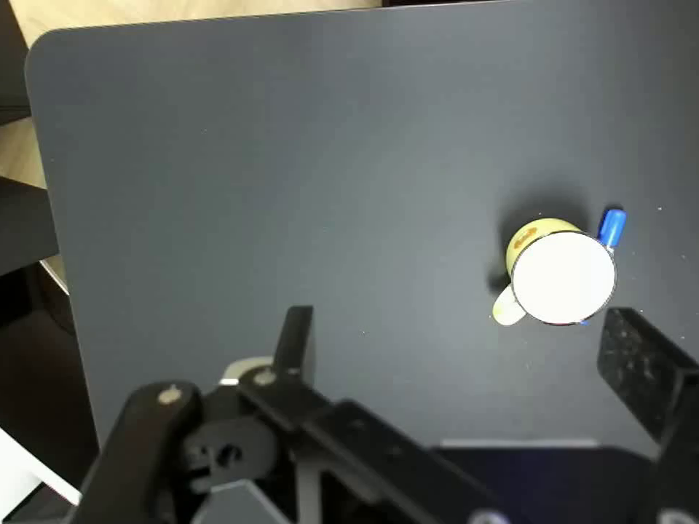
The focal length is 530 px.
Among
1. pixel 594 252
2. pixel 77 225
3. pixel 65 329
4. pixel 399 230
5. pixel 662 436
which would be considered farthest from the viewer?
pixel 65 329

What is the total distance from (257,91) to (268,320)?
0.271m

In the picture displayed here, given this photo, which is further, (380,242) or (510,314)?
(380,242)

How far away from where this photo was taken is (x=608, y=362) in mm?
156

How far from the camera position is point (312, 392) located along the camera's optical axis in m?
0.109

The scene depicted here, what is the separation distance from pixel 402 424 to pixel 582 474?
62.1 centimetres

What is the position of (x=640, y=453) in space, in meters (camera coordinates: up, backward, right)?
(-0.236, -0.650, 0.358)

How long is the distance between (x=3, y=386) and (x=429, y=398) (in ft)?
3.642

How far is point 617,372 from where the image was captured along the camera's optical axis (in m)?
0.150

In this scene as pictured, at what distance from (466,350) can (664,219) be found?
25.9 centimetres

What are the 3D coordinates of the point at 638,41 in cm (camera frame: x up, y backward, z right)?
(21.5, -51.6, 28.1)

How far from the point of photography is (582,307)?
514mm

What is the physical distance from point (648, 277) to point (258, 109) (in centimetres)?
46.7

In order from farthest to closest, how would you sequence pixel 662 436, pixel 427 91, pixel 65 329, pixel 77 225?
1. pixel 65 329
2. pixel 77 225
3. pixel 427 91
4. pixel 662 436

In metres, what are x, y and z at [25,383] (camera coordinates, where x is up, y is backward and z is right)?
(-0.299, -1.326, -0.793)

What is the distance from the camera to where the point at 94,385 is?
2.404 ft

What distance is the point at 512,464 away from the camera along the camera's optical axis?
0.091 m

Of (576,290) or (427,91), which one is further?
(427,91)

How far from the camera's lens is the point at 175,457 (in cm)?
9.5

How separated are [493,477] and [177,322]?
647mm

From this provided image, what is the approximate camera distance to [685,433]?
0.293 ft

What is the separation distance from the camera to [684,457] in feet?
0.273

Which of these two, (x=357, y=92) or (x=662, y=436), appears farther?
(x=357, y=92)
